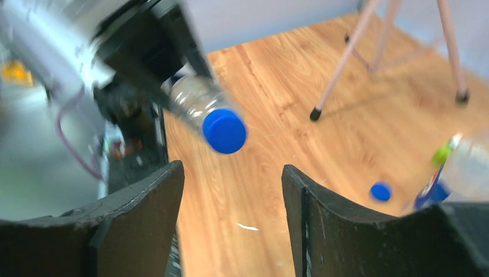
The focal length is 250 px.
**Question:** Is the blue cap at (x=225, y=132) slimmer than 23 millimeters?
**Answer:** No.

**Question:** What 3D move in camera directions (left/right, up/down, forward/back) takes the bottle at (x=200, y=106) to the position of the blue cap at (x=225, y=132)? Give it in mm.
**Answer:** Right: 21 millimeters; down: 21 millimeters; back: 26 millimeters.

